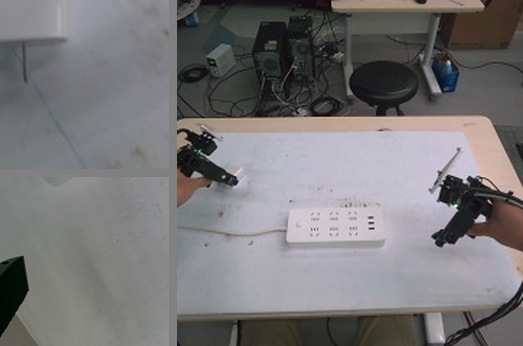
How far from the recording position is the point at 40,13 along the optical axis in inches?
5.37

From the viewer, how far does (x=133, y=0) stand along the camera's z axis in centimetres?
16.6

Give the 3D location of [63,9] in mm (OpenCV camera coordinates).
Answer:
(-8, -28, 138)

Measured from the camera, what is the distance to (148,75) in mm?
166

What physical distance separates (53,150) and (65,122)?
13 mm

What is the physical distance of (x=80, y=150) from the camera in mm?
164

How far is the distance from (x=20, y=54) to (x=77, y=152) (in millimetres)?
48

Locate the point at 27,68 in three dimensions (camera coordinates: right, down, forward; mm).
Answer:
(-25, -7, 162)

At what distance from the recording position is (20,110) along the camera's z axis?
161mm

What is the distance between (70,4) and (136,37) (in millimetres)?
32

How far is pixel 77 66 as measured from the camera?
0.164 m

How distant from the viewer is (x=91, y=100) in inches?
6.46

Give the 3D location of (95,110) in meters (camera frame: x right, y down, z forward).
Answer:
(0.004, 0.011, 0.164)

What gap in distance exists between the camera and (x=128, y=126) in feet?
0.543

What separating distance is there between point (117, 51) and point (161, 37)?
20 millimetres

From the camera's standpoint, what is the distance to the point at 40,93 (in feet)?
0.532
